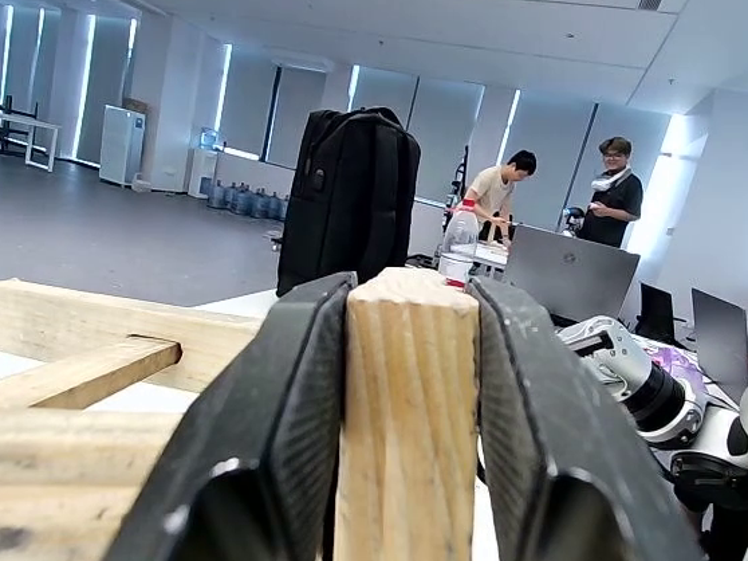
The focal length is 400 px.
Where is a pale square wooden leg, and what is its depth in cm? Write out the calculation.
Pixel: (409, 420)
Edge pixels: (343, 415), (474, 422)
Size in pixels = √((474 − 343)² + (422 − 415)²) = 131 px
True size ≈ 2.7 cm
Depth = focal length × true size / size in pixels = 400 × 2.7 / 131 = 8.2 cm
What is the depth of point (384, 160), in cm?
80.8
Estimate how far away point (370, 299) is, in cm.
7.9
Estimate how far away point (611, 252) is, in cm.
108.5
